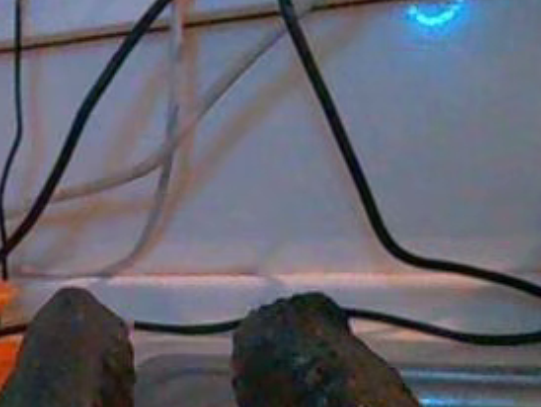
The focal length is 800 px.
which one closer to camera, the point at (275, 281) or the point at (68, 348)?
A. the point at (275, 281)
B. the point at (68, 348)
B.

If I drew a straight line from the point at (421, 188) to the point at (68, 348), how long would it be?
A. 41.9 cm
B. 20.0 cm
A.

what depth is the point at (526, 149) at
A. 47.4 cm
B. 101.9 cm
A.

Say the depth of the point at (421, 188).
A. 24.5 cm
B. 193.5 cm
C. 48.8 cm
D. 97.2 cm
C.

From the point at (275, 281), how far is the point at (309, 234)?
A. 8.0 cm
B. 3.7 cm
B.

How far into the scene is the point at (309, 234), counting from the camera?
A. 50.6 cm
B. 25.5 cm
A.

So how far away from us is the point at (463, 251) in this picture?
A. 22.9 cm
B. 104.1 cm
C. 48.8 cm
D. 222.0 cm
C.

